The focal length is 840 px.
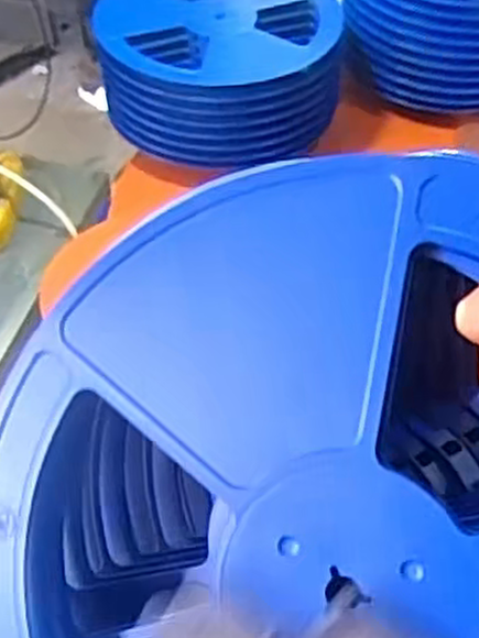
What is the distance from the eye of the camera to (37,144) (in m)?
2.133

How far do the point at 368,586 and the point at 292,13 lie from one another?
1.040 metres

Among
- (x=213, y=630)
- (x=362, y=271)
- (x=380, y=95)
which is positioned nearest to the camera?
(x=213, y=630)

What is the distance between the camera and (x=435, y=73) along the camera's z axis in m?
1.245

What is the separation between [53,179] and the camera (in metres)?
1.310

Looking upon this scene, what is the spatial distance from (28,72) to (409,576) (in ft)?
7.476

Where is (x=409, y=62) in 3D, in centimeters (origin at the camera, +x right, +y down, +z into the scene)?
(24.1, -35.3, 123.7)

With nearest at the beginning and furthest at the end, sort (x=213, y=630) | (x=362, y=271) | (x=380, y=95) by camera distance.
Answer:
(x=213, y=630) → (x=362, y=271) → (x=380, y=95)

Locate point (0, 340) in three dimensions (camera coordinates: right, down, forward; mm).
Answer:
(-294, 32, 1075)

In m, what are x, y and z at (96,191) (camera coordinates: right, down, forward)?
(-0.215, -0.186, 1.355)

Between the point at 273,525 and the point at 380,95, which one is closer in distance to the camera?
the point at 273,525

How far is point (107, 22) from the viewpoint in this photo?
1.178 meters

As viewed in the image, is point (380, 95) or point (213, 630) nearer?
point (213, 630)

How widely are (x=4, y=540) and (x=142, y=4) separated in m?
1.002

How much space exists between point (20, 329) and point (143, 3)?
47.2 centimetres

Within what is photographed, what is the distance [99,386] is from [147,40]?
2.916ft

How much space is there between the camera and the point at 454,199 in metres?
0.313

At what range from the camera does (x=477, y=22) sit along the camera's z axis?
1.190 meters

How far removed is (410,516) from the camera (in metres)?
0.297

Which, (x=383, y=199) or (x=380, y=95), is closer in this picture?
(x=383, y=199)

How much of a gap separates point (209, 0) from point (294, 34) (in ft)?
0.405

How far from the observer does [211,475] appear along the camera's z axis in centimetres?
32.6

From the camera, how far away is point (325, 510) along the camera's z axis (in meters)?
0.308
